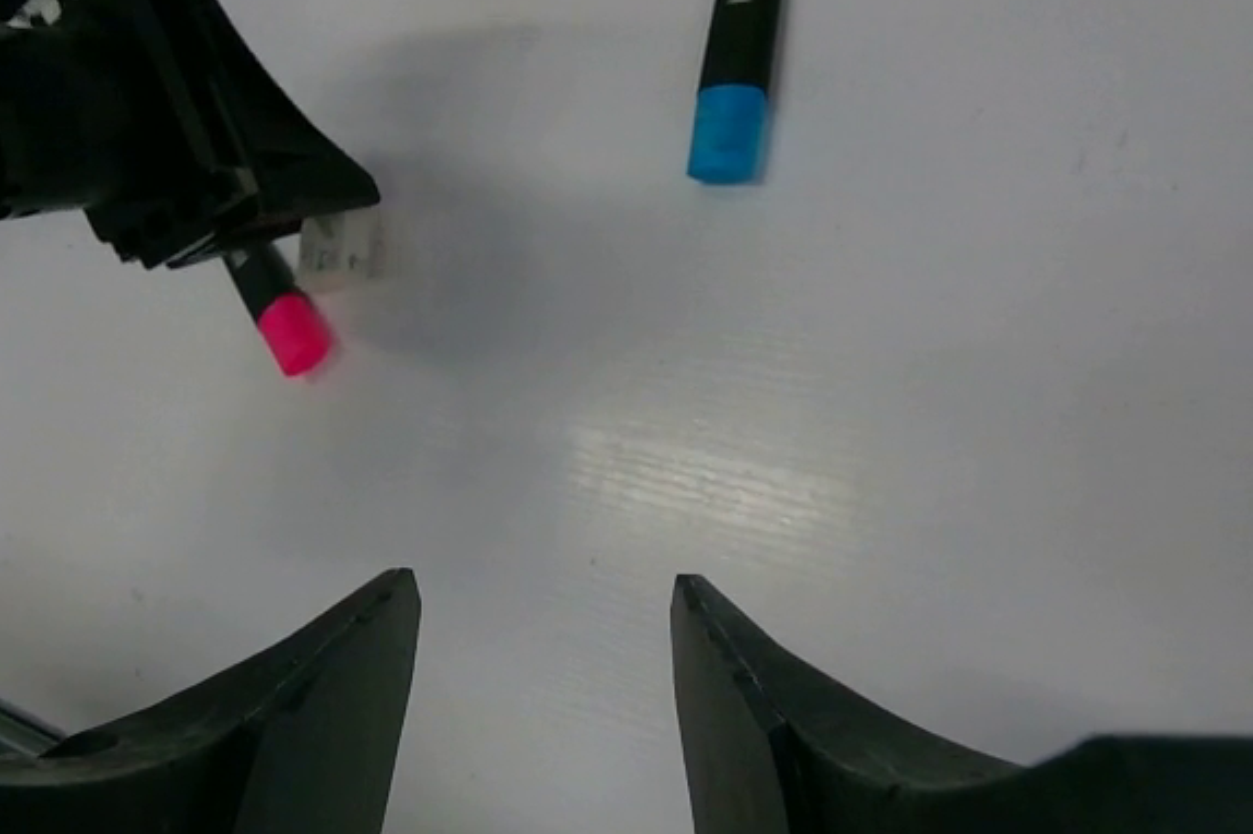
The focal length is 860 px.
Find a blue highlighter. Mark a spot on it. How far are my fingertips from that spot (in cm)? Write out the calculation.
Where the fingertips would meet: at (540, 592), depth ≈ 14.9 cm
Blue highlighter: at (741, 51), depth ≈ 32.2 cm
Forward = object depth − fingertip depth = 32.2 − 14.9 = 17.3 cm
Right of the fingertips ≈ 6.9 cm
Down from the fingertips ≈ -18.2 cm
Distance = √(forward² + right² + down²) = √(17.3² + 6.9² + (-18.2)²) = 26.0 cm
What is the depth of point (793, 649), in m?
0.30
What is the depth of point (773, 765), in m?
0.07
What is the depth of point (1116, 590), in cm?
26.1
